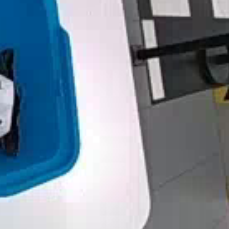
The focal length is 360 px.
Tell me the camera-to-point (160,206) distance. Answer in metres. 1.84 meters
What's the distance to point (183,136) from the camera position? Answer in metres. 2.01 meters
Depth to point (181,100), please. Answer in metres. 2.02 meters
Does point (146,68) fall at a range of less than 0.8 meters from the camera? No
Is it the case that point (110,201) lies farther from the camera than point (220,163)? No
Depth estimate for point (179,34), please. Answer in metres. 2.06 meters
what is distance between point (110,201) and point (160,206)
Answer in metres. 1.44 meters
